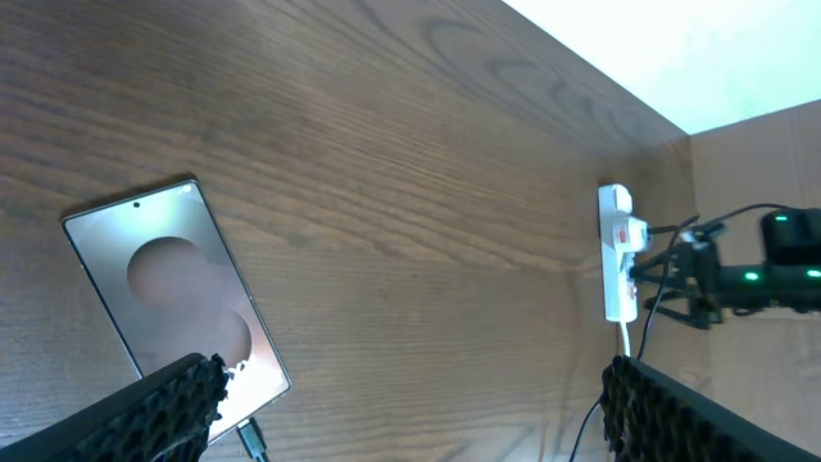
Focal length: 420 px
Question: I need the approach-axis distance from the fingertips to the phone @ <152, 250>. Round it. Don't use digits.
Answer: six inches

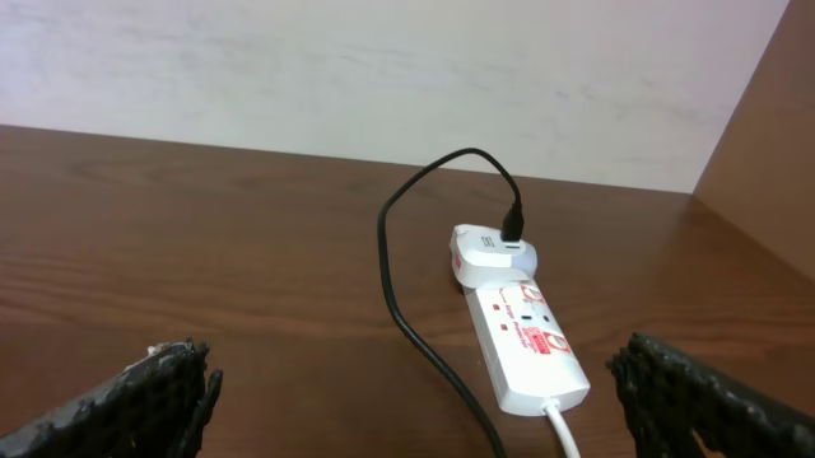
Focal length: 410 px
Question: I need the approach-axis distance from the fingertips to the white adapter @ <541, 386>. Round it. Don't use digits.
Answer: five inches

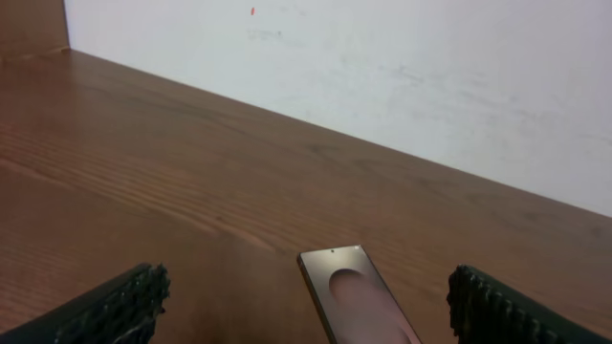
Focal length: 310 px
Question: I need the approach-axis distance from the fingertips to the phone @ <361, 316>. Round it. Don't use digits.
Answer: five inches

